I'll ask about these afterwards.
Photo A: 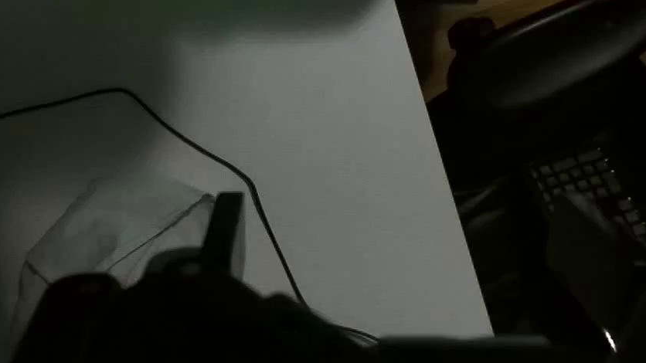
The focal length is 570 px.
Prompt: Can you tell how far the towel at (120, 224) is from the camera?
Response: around 58.9cm

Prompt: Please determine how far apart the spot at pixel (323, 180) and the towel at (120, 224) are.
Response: around 22.0cm

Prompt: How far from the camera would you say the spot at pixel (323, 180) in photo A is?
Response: around 60.6cm

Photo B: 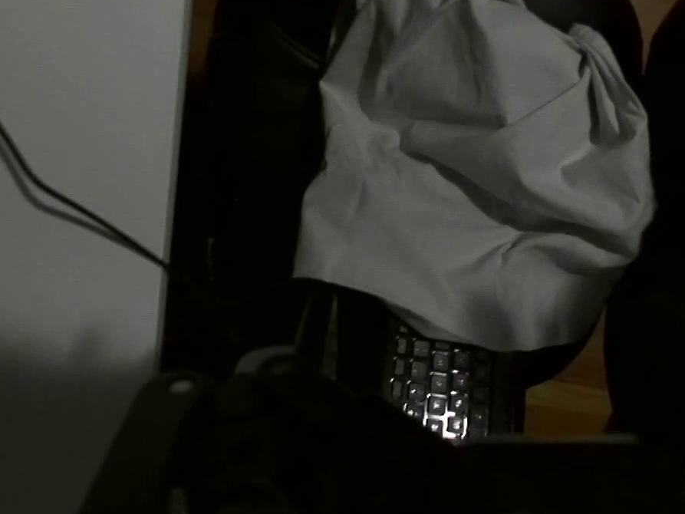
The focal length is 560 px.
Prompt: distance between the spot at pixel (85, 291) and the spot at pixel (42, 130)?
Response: around 10.0cm

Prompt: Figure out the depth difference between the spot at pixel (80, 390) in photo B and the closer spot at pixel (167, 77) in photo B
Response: around 5.1cm

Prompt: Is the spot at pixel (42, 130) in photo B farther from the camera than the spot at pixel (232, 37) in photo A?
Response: no

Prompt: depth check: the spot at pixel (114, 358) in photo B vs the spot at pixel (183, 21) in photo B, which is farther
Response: the spot at pixel (114, 358) in photo B

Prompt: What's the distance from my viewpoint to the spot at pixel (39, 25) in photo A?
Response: around 57.2cm

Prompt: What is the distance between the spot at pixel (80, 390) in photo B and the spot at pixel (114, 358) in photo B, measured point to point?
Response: around 3.2cm

